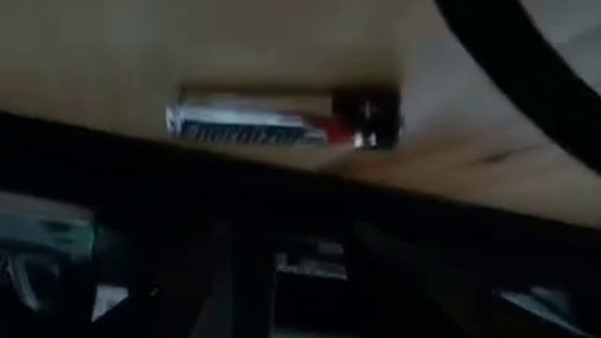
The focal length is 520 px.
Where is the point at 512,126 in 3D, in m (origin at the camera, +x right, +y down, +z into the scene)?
(0.041, -0.008, 0.104)

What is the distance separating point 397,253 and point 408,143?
3.5cm

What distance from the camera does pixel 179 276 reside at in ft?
0.254

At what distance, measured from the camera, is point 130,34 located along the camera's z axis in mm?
80

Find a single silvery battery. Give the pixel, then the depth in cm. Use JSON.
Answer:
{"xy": [278, 119], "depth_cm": 10.1}

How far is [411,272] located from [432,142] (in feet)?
0.136

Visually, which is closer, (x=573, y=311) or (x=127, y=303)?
(x=127, y=303)

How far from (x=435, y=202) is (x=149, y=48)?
0.355 feet

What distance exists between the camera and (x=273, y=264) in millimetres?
144

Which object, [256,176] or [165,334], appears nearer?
[165,334]

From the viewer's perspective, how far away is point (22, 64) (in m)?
0.093

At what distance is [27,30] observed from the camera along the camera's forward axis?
0.265ft

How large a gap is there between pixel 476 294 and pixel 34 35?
0.081 m

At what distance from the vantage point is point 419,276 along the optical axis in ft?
0.267

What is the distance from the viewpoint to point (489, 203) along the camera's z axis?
0.163m

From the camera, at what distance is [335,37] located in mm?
77

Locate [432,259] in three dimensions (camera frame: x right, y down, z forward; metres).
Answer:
(0.022, 0.015, 0.090)

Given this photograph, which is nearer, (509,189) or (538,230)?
(509,189)
